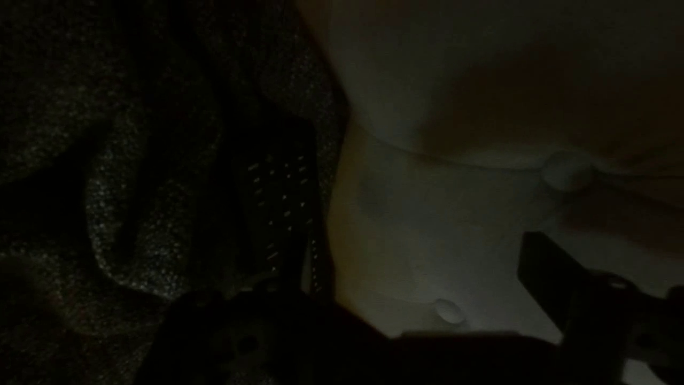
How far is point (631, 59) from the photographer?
141 millimetres

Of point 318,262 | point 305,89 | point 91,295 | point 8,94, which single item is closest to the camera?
point 8,94

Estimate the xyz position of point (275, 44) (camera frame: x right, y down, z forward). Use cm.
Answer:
(-3.5, -7.6, 19.8)

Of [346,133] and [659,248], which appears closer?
[659,248]

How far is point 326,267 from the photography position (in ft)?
0.901

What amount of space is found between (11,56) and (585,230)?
240mm

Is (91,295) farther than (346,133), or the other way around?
(346,133)

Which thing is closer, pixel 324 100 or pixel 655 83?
pixel 655 83

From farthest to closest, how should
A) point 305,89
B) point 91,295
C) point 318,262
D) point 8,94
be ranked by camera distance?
point 318,262
point 305,89
point 91,295
point 8,94

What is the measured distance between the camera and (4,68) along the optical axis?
12.9 centimetres

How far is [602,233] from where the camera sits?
182 mm

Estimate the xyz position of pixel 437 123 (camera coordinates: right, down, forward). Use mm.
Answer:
(46, -36, 194)

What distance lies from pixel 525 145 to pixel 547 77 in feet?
0.109

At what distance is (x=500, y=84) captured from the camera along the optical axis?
6.58 inches

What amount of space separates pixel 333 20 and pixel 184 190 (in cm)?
10.8

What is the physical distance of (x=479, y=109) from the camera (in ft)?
0.585

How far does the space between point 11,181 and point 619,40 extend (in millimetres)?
223

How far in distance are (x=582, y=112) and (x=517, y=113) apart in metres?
0.024

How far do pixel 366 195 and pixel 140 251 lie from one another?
5.20 inches

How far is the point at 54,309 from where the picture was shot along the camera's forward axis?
6.31 inches

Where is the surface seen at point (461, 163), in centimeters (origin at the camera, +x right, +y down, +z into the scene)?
(6.0, -1.6, 20.0)

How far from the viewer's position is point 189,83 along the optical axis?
0.587ft

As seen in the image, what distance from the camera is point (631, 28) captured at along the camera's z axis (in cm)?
13.5
